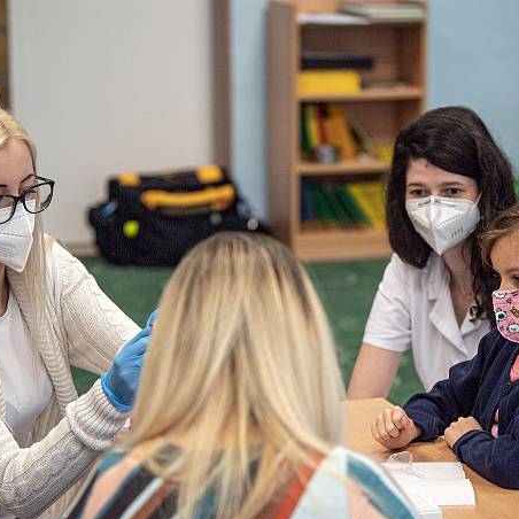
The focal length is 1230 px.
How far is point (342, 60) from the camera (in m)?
5.832
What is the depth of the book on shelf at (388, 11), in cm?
573.4
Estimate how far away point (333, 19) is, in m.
5.684
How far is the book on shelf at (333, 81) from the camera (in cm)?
579.7
